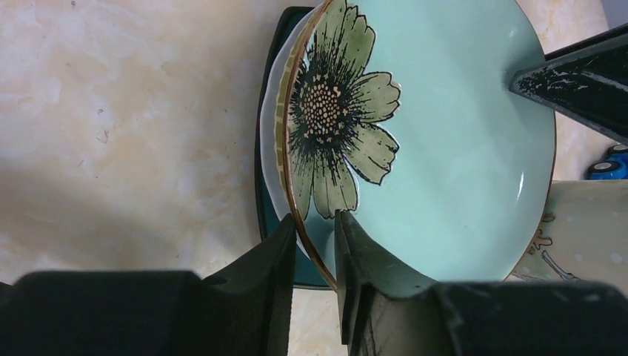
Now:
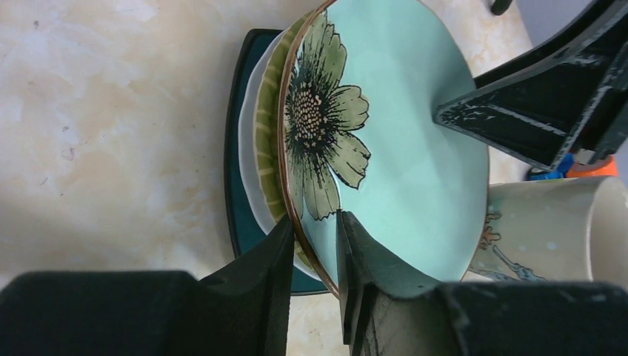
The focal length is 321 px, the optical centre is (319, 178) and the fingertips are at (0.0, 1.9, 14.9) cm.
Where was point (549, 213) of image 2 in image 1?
[615, 221]
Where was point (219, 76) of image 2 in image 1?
[253, 57]
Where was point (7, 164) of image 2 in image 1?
[46, 145]
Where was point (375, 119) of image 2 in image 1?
[407, 107]
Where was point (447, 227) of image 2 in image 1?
[491, 228]
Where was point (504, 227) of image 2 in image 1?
[558, 231]
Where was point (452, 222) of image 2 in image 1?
[497, 223]
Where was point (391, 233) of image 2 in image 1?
[418, 231]
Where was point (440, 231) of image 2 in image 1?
[481, 230]
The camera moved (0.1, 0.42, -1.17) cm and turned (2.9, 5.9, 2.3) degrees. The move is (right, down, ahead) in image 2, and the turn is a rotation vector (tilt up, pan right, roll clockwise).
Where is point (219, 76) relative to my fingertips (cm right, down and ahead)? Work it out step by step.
Same point in image 1: (253, 57)
Lens distortion: small
Corrected for the turn = (253, 57) rotated by (-2.9, -5.9, -2.3) degrees = (215, 76)
Shift in x = 215 - 219 = -4 px, too small to triangulate
Depth ~ 21.5 cm
Right of the camera = (x - centre x) * depth / focal length = (219 - 319) * 21.5 / 321 = -6.7 cm
Down from the camera = (y - centre y) * depth / focal length = (76 - 178) * 21.5 / 321 = -6.8 cm
Offset = (right, down, depth) - fingertips = (-6.7, -6.8, 21.5) - (0.0, 1.9, 14.9) = (-6.7, -8.7, 6.6) cm
Would closing now pinch that exact spot? no
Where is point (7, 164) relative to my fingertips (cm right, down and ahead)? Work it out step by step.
Same point in image 1: (46, 145)
Lens distortion: small
Corrected for the turn = (46, 145) rotated by (-2.9, -5.9, -2.3) degrees = (-17, 172)
Shift in x = -17 - 7 = -24 px
Pixels from centre = -17 - 319 = -336 px
Depth = (focal length * move right - pixels from centre * move ahead) / shift = (321 * 0.1 - (-336) * (-1.17)) / (-24) = (32.1 - 393.12) / (-24) = -361.02 / (-24) = 15.0 cm
Right of the camera ~ -14.8 cm
Down from the camera ~ -0.7 cm
Offset = (right, down, depth) - fingertips = (-14.8, -0.7, 15.0) - (0.0, 1.9, 14.9) = (-14.8, -2.6, 0.1) cm
Would closing now pinch that exact spot? no
